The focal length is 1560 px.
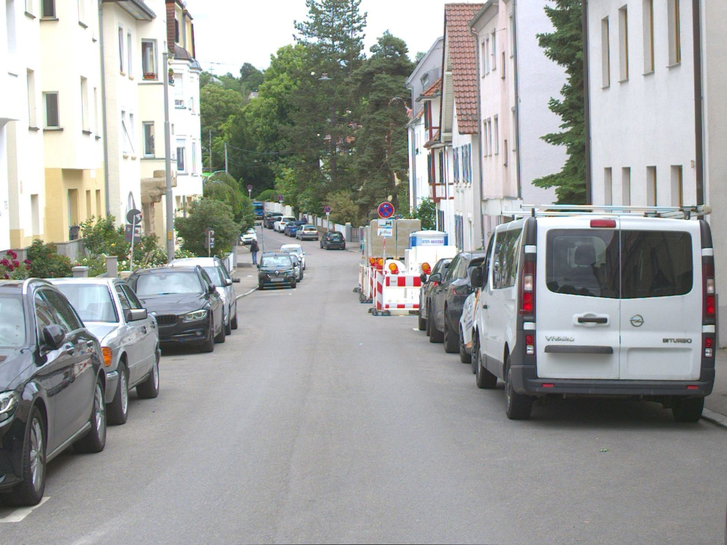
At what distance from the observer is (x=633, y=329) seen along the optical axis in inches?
555

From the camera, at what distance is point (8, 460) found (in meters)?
9.36

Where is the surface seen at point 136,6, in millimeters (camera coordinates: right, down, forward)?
(-8541, -9942, 58439)

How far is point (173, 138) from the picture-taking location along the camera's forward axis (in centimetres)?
6325

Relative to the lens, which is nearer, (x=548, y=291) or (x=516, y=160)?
(x=548, y=291)

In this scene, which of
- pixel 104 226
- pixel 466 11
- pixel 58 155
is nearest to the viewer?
pixel 58 155

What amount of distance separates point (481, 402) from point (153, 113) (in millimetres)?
47871

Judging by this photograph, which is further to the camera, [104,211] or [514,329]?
[104,211]

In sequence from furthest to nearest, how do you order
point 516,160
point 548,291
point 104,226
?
point 516,160 → point 104,226 → point 548,291

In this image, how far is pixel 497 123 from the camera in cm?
5714

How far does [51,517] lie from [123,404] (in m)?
4.43

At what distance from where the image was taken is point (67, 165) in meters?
45.3

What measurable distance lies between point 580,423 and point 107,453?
466 cm

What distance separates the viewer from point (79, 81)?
45.1m

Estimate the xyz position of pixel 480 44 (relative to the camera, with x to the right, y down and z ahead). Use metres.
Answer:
(4.87, -9.43, 64.86)

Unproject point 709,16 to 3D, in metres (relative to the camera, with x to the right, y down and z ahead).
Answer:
(5.00, -3.68, 22.51)

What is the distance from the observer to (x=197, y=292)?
1040 inches

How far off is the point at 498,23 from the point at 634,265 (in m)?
41.8

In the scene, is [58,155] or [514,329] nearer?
[514,329]

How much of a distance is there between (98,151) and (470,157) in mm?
25739

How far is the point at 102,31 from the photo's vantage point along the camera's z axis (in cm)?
4802

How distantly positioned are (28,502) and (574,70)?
124ft

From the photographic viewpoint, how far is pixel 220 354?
82.9 ft
